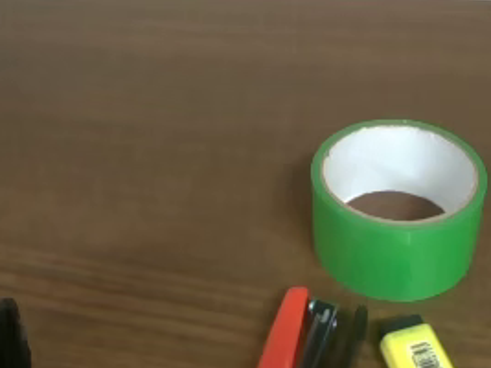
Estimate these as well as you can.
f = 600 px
Would the green-edged tape roll at (x=398, y=260) be narrow enough to fit between fingers spread 100 mm apart?
=> Yes
Camera stays still; the green-edged tape roll at (x=398, y=260) moves. Right or left to be horizontally centred?
=> left
